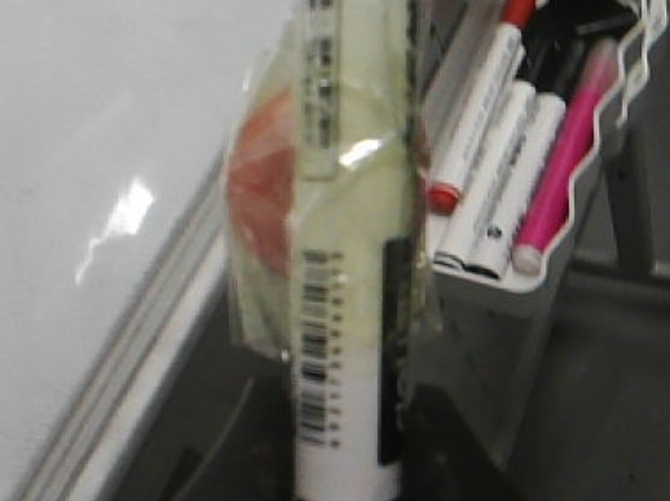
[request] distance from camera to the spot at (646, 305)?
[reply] It's about 1064 millimetres away.
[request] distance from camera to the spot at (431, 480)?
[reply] It's about 90 millimetres away.
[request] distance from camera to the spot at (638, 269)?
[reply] It's about 1012 millimetres away.
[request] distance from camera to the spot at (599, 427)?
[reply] It's about 1010 millimetres away.
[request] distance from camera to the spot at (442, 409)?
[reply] It's about 106 millimetres away.
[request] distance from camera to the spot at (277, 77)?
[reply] It's about 117 millimetres away.
